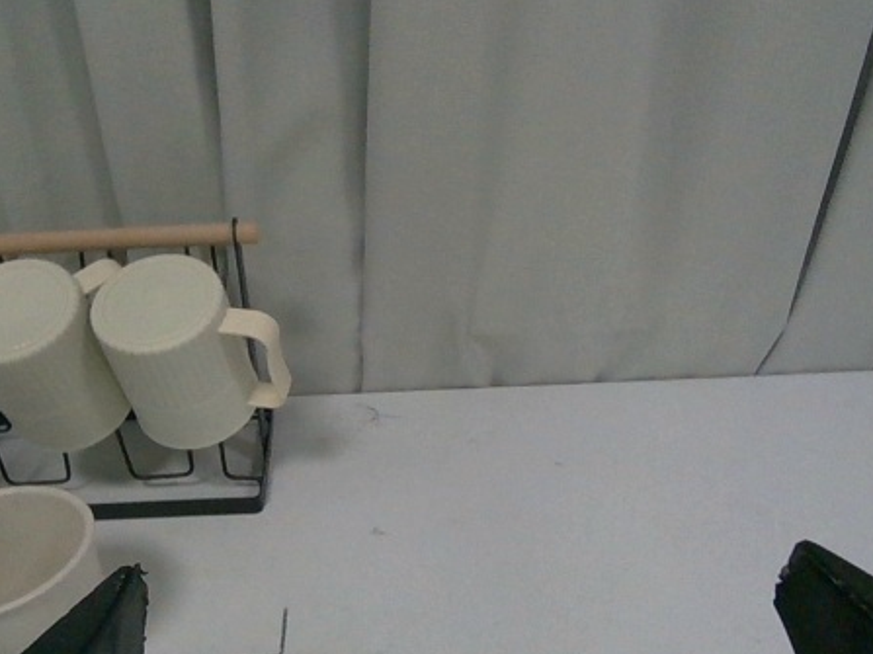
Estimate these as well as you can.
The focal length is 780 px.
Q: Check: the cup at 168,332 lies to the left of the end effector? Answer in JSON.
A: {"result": true}
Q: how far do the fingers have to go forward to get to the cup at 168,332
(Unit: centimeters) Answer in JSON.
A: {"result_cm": 30.2}
